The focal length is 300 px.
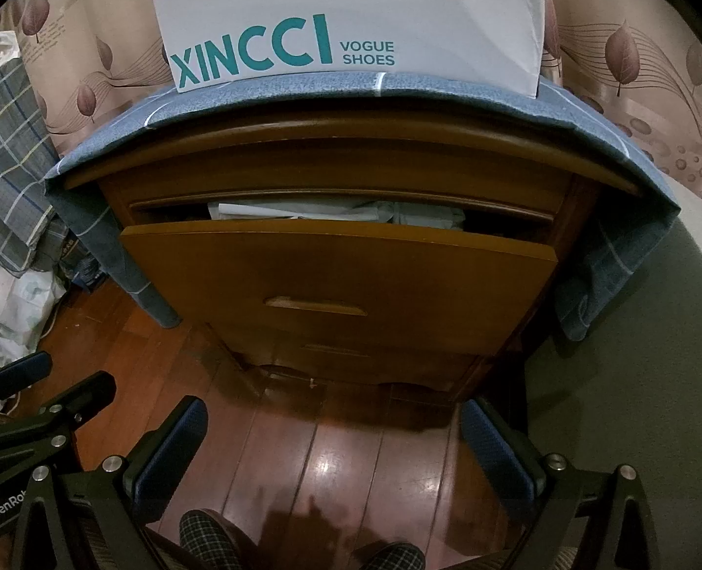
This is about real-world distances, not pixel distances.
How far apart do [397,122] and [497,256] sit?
0.118 meters

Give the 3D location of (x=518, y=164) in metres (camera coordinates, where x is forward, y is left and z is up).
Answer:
(0.169, -0.115, 0.084)

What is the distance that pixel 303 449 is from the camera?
48.8 centimetres

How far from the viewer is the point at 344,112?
0.482 feet

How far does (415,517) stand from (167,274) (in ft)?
1.791

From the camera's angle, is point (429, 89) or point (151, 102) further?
point (151, 102)

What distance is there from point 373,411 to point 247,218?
1.423 ft

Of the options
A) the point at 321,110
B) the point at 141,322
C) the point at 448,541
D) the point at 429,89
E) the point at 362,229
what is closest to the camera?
the point at 429,89

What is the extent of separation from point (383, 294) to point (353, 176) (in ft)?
0.358

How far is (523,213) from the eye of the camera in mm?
203

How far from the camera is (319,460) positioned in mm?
475

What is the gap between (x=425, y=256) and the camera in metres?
0.216

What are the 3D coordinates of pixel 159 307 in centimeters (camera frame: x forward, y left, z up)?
(42.2, 31.5, -3.3)

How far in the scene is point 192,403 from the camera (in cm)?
8.7

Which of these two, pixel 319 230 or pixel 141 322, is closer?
pixel 319 230

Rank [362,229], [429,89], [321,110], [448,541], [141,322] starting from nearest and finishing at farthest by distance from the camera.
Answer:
1. [429,89]
2. [321,110]
3. [362,229]
4. [448,541]
5. [141,322]

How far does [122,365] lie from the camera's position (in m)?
0.585

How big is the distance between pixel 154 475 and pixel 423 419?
0.540 m

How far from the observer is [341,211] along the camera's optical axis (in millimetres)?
236

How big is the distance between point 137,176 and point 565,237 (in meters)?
0.384

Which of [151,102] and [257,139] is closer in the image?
[257,139]

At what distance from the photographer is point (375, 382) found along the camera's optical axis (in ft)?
1.749

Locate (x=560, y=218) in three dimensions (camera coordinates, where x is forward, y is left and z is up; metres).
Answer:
(0.197, -0.171, 0.058)
